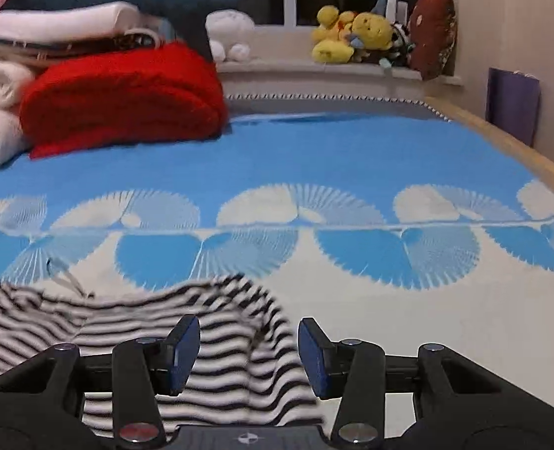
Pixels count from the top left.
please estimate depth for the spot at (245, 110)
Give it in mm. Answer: About 1205 mm
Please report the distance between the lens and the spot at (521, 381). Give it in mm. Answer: About 305 mm
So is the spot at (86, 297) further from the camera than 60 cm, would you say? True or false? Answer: False
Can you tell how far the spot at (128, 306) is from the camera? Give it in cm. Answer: About 36.8 cm
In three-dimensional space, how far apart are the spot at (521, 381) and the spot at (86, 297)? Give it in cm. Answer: About 51.1 cm
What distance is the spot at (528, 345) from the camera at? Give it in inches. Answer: About 13.6 in
